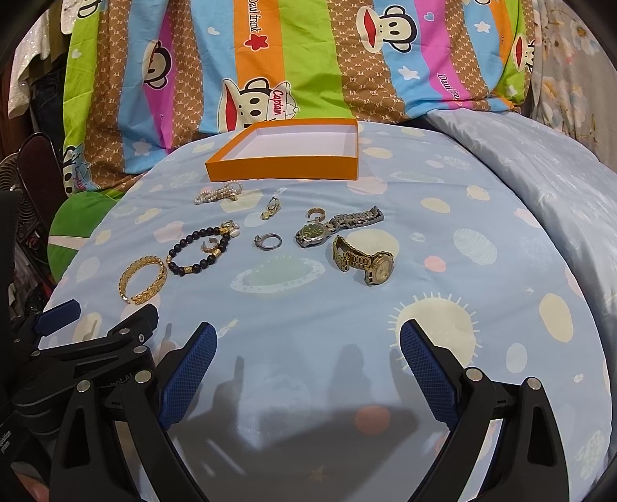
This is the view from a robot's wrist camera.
Input: So how far away from us is the point at (125, 323) in this picture? [centimetres] No need to be exact.
Output: 11 cm
Input: I'd like the distance from the camera to the point at (423, 412). [centimetres] No need to be exact.
Output: 11 cm
Input: I want to know how far the point at (248, 77) is from the point at (469, 91). [centimetres] No need to be exact.
Output: 65 cm
Input: Where along the depth axis is the point at (469, 91), counting from the camera? [centimetres] No need to be exact.
Output: 50 cm
